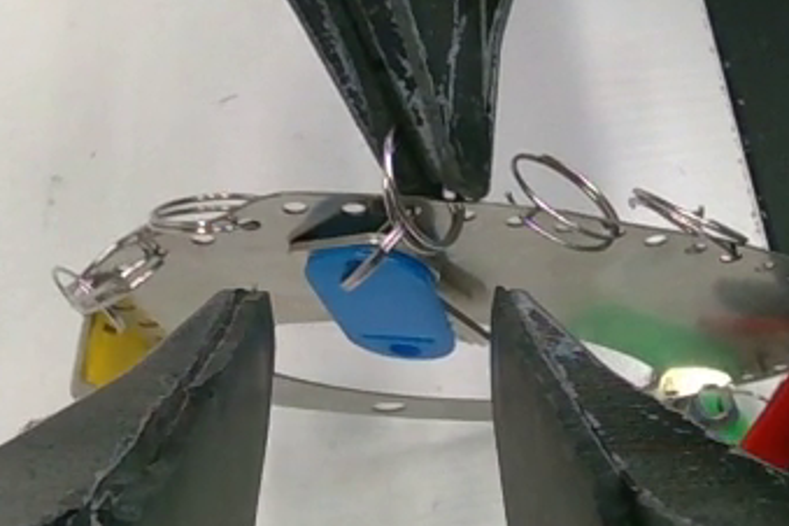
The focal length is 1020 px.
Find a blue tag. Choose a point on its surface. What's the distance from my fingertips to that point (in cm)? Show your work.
Where the fingertips would meet: pixel (378, 315), depth ≈ 14.9 cm
Blue tag: pixel (392, 317), depth ≈ 18.6 cm
Forward = object depth - fingertip depth = 18.6 - 14.9 = 3.7 cm
Right of the fingertips ≈ 0.2 cm
Down from the fingertips ≈ 0.5 cm
Total distance = √(forward² + right² + down²) = √(3.7² + 0.2² + 0.5²) = 3.7 cm
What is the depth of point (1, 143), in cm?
38.3
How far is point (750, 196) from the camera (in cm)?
30.0
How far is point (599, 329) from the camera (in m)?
0.21
